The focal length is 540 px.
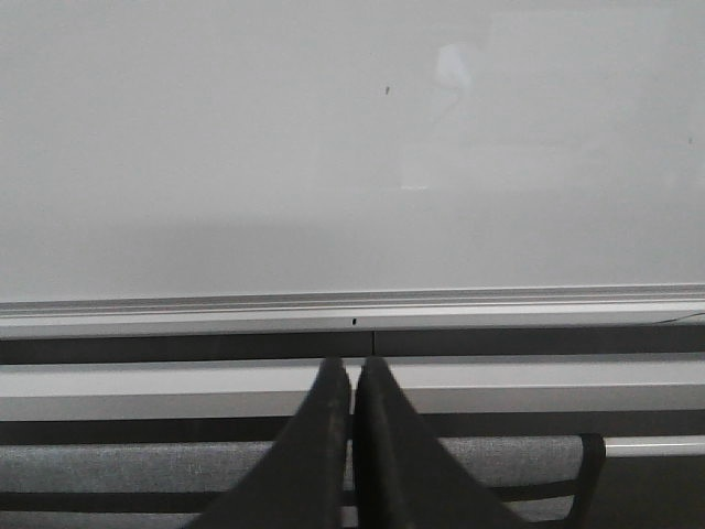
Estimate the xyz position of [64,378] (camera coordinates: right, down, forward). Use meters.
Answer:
(-0.146, 0.069, 0.278)

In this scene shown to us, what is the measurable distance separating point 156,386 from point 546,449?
0.205 m

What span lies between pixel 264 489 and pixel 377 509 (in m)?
0.014

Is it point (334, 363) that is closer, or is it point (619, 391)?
point (334, 363)

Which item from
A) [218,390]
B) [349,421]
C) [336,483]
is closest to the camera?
[336,483]

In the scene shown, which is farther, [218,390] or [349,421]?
[218,390]

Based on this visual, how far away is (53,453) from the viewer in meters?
0.278

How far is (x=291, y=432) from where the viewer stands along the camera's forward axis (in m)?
0.082

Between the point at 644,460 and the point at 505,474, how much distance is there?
82 millimetres

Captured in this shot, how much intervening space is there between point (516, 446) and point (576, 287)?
0.293ft

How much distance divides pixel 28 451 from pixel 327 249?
0.600 feet

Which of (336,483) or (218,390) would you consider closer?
(336,483)

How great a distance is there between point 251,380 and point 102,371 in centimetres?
7.7

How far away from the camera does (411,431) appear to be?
0.083 m

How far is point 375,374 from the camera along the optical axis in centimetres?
10.2

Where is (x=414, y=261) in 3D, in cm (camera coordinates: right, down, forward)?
(3.3, 1.0, 29.2)

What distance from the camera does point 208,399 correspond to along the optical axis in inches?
10.74

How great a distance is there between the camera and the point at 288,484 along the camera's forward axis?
6.8 cm

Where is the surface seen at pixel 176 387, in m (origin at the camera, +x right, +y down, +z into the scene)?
(-0.089, 0.073, 0.275)

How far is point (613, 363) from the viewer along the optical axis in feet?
0.932

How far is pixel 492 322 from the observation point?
285 mm

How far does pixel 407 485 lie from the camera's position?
0.069 meters

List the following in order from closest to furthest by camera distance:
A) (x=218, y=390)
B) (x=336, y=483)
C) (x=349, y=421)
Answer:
(x=336, y=483)
(x=349, y=421)
(x=218, y=390)
